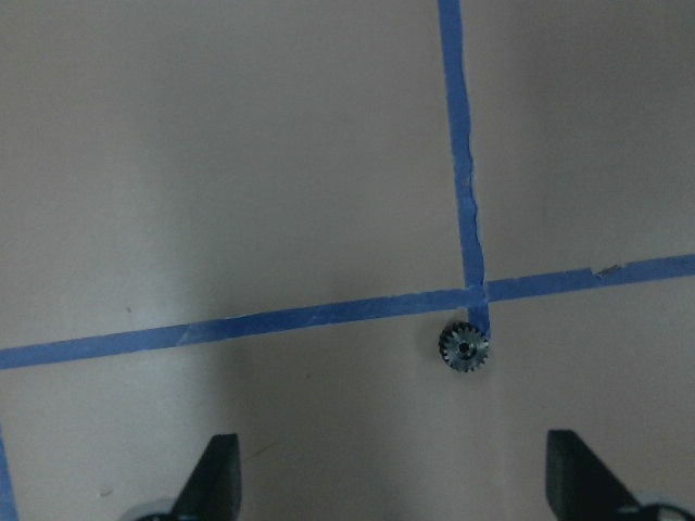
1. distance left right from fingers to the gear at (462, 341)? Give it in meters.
Centering the tool tip on the gear at (462, 341) calls for a sideways translation of 0.038 m to the right.
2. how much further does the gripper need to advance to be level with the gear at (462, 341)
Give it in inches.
The approach-axis offset between the TCP and the gear at (462, 341) is 2.9 in.
